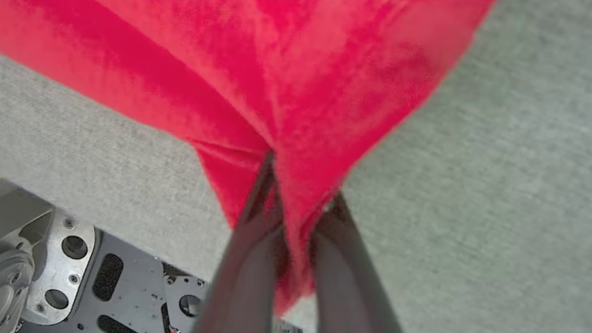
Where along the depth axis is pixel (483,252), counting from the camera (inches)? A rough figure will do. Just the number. 4
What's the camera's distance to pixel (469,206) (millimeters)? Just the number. 108
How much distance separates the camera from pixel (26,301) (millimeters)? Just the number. 421
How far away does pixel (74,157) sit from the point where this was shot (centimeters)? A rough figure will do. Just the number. 13
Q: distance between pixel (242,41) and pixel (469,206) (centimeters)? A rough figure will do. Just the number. 7
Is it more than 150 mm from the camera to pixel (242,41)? No.
